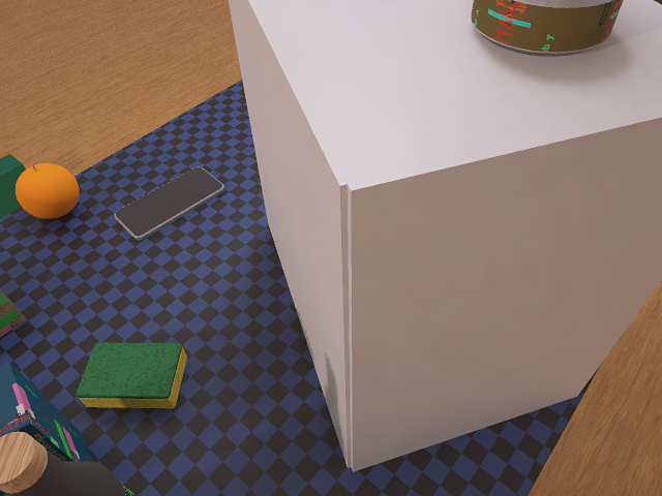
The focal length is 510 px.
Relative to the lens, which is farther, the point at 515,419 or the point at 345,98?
the point at 515,419

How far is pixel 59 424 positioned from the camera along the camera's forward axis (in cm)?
47.5

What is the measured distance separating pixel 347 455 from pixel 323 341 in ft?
0.41

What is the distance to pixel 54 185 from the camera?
0.72m

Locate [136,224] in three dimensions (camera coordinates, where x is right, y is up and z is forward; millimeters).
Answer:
(-281, 34, 739)

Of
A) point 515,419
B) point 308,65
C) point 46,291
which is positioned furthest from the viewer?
point 46,291

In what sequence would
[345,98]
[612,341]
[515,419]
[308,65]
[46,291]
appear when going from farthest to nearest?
[46,291]
[515,419]
[612,341]
[308,65]
[345,98]

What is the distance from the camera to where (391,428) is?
1.490 feet

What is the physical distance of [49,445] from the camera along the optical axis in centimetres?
42.0

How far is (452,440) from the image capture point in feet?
1.72

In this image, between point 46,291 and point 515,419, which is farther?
point 46,291

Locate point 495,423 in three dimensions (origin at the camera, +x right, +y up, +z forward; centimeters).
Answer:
(17.2, -18.3, 53.4)

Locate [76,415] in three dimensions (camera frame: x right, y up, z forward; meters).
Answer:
(-0.277, -0.183, 0.557)

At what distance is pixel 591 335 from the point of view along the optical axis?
0.44m

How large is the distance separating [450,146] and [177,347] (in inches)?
16.96

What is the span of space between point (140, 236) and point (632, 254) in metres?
0.60

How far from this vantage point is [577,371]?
19.50 inches

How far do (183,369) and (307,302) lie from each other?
19.6cm

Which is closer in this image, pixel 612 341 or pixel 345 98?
pixel 345 98

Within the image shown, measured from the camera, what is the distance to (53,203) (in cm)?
72.2

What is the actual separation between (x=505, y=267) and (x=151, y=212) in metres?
0.58

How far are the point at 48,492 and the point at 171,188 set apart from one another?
0.54 meters

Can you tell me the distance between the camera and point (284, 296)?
0.66 meters
